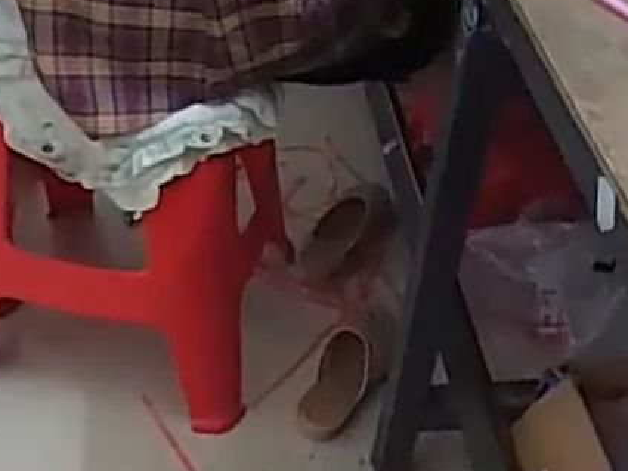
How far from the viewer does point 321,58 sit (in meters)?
1.017

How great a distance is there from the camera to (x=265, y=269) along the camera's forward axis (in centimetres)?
145.2

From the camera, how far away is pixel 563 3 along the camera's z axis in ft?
2.126

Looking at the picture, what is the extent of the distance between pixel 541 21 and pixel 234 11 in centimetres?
34.7

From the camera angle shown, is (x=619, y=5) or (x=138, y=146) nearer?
(x=619, y=5)

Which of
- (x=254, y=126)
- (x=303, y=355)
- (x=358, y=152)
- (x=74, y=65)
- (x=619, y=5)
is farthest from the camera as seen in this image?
(x=358, y=152)

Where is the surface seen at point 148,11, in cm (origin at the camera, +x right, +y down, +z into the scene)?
(-14.9, -20.2, 86.9)

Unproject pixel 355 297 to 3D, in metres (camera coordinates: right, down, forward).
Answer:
(0.060, 0.090, 1.405)

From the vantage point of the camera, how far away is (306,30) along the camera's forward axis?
951mm

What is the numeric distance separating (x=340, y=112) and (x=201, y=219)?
0.591m

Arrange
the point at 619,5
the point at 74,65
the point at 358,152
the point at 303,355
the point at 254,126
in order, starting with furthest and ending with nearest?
the point at 358,152, the point at 303,355, the point at 254,126, the point at 74,65, the point at 619,5

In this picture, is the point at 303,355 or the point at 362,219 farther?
the point at 362,219

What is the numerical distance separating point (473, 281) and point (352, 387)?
254 millimetres

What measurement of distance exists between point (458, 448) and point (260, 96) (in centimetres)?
49.2

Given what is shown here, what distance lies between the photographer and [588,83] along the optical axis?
1.911 feet

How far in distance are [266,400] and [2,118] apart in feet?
1.723

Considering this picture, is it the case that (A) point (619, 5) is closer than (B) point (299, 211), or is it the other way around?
(A) point (619, 5)

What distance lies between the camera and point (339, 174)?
1.666 m

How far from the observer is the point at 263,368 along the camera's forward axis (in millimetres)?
1337

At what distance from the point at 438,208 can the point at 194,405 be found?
41.5 cm

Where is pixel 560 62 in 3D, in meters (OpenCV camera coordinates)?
(0.153, -0.108, 0.602)

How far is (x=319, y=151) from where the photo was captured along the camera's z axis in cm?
165.4

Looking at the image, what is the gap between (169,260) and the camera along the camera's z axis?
107.6 cm
